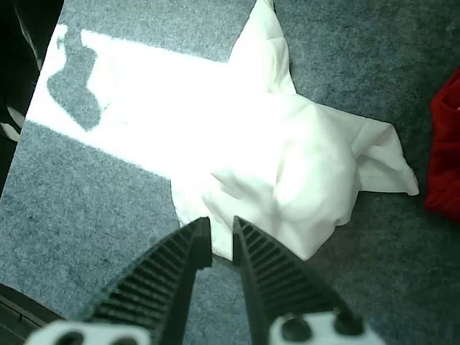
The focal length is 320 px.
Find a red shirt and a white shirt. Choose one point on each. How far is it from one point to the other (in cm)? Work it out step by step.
Red shirt: at (445, 157), depth ≈ 24.3 cm
White shirt: at (287, 157), depth ≈ 24.7 cm
Offset across the image ≈ 11.6 cm
Depth offset = 24.7 - 24.3 = 0.4 cm
Distance = √(offset across the image² + depth offset²) = √(11.6² + 0.4²) = 11.6 cm
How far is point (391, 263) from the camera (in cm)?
26.7
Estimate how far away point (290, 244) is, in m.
0.248
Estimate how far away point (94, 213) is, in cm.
34.8
